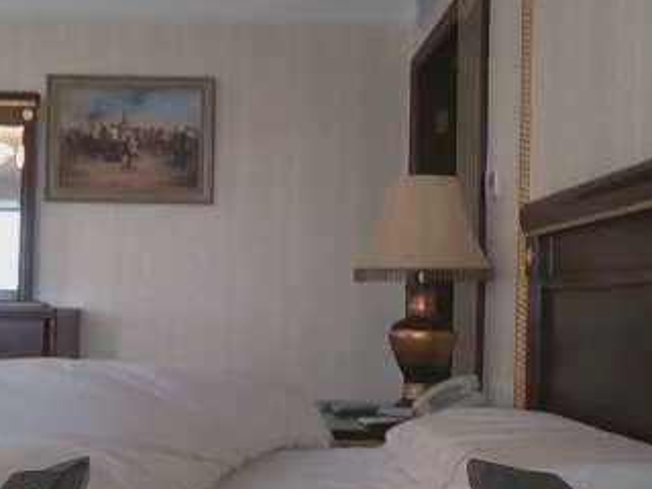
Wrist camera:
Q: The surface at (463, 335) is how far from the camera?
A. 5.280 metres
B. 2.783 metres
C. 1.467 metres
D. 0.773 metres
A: B.
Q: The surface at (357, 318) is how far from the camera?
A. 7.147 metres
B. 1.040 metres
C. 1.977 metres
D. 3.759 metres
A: D.
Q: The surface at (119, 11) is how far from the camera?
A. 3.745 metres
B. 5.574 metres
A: A.
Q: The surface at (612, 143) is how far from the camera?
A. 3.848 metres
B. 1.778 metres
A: B.
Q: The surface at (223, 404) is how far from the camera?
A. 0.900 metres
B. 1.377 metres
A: B.
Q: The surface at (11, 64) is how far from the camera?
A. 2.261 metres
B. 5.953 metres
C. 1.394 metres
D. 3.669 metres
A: D.
